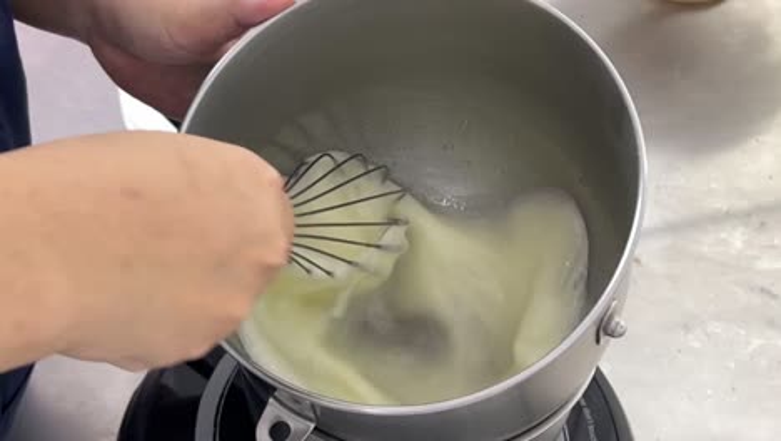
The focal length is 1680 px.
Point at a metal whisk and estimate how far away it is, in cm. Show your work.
Position in the image: (319, 209)
Endpoints: (309, 273), (356, 154)
Apparent span = √((356 - 309)² + (273 - 154)²) = 128 px
True span ≈ 6.0 cm
Distance = focal length · true span / apparent span = 1680 · 6.0 / 128 = 78.8 cm
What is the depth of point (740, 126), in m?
0.927
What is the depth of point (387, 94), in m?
0.807
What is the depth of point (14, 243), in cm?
58.7
